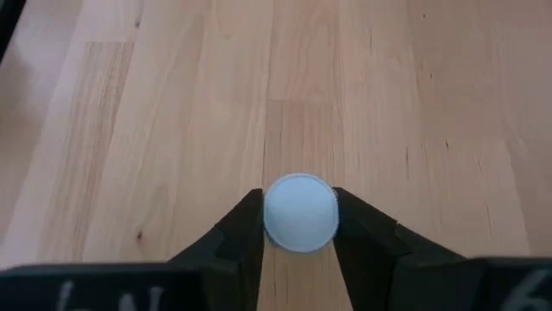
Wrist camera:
**Question:** Tell me the distance from the viewpoint to the surface at (106,119). Measure in centimeters. Tell me briefly.
**Answer:** The depth of the surface at (106,119) is 17.6 centimetres.

**Question:** How much distance separates the camera from the surface at (166,50) in centimeters? Answer in a sentence.
**Answer:** Along the camera's viewing axis, the surface at (166,50) is 19.1 centimetres out.

**Question:** Could you estimate how far the surface at (453,54) is from the camera in centimeters? Answer in a sentence.
**Answer:** Looking through the camera, the surface at (453,54) is about 18.2 centimetres away.

**Question:** please estimate depth for the surface at (41,16)
Measure in centimeters. Tell me briefly.
**Answer:** The scene depth at the surface at (41,16) is 20.5 centimetres.

